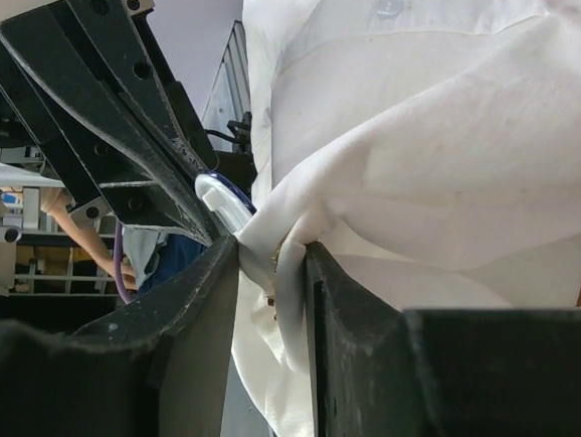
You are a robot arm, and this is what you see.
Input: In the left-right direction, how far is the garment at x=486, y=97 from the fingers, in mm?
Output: right by 70 millimeters
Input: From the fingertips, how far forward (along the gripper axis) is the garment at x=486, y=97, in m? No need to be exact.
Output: 0.03 meters
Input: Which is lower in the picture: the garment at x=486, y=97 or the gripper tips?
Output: the gripper tips
